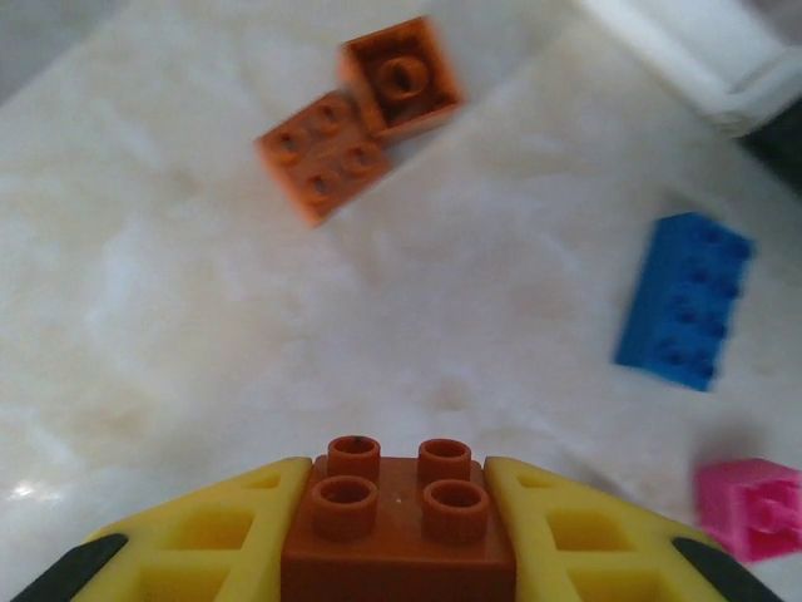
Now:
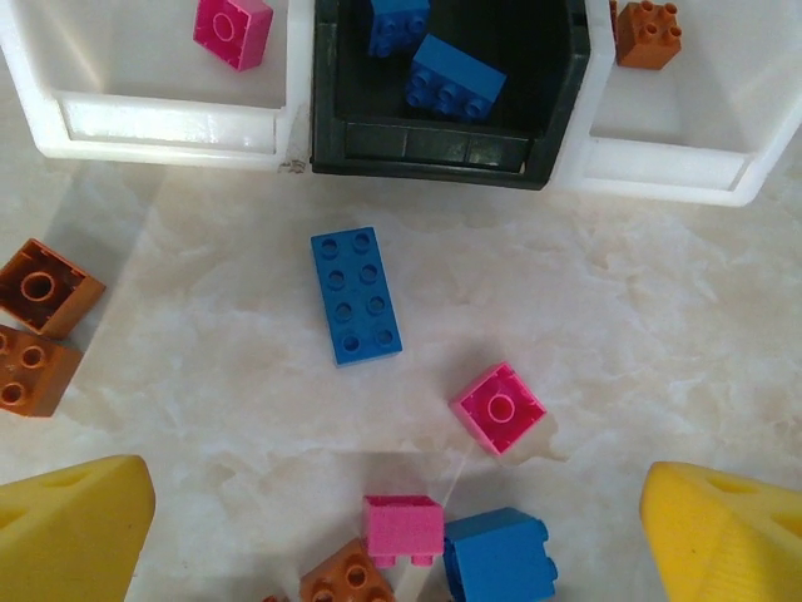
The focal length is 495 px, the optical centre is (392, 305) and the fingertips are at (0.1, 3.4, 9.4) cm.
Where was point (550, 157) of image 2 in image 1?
out of view
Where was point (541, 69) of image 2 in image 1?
out of view
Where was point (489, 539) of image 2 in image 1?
out of view
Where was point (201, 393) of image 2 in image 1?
[474, 303]
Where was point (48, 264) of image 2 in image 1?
[422, 55]
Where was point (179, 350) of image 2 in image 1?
[476, 241]
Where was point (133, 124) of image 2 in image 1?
out of view
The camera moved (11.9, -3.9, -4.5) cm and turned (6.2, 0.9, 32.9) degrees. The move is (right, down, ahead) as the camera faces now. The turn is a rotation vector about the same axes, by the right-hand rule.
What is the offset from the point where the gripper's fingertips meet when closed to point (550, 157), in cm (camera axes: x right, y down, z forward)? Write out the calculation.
Same point in image 1: out of view, so can't triangulate
Depth by eye ≈ 24.4 cm
Right of the camera = (x - centre x) · depth / focal length = (550 - 392) · 24.4 / 495 = 7.8 cm
Down from the camera = (y - centre y) · depth / focal length = (157 - 305) · 24.4 / 495 = -7.3 cm
From the fingertips = (right, down, depth) - fingertips = (7.8, -7.3, 24.4) - (0.1, 3.4, 9.4) = (7.7, -10.7, 15.0) cm
Is that point where the fingertips would close? no
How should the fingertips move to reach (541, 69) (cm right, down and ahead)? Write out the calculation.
Same point in image 1: out of view, so can't triangulate
Depth by eye ≈ 24.1 cm
Right of the camera ≈ 7.4 cm
Down from the camera ≈ -11.6 cm
From the fingertips = (right, down, depth) - fingertips = (7.4, -11.6, 24.1) - (0.1, 3.4, 9.4) = (7.3, -15.0, 14.7) cm
Is that point where the fingertips would close? no
